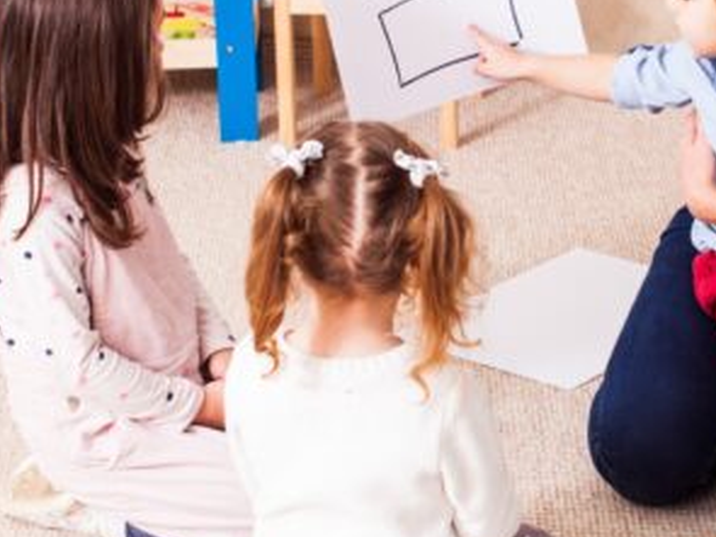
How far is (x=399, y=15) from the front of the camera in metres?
2.62

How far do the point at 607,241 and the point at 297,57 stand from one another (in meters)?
1.02

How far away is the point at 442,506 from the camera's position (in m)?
2.01

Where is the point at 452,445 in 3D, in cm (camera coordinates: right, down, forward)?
(9, 16, 197)

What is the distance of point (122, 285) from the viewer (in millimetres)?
2305

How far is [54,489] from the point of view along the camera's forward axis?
2450 mm

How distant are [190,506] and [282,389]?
394 mm

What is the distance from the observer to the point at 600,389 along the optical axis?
2.48 meters

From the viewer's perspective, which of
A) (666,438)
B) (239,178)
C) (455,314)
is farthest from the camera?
(239,178)

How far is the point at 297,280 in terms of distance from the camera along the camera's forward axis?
204cm

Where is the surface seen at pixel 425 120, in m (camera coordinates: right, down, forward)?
(0.11, -0.25, 3.65)

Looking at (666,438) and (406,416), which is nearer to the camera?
(406,416)

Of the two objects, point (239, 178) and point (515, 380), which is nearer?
point (515, 380)

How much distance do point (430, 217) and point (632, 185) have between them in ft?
4.82

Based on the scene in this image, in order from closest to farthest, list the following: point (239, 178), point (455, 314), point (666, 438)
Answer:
point (455, 314), point (666, 438), point (239, 178)

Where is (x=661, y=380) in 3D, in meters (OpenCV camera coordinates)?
(0.33, 0.12, 2.40)

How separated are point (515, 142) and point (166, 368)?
128 centimetres

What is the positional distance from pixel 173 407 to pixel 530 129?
140 cm

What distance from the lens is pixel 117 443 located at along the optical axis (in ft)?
7.63

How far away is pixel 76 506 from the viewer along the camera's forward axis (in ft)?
7.92

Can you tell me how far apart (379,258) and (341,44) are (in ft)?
2.31

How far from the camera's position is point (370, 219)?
1933 mm

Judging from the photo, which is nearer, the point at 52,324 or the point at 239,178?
the point at 52,324
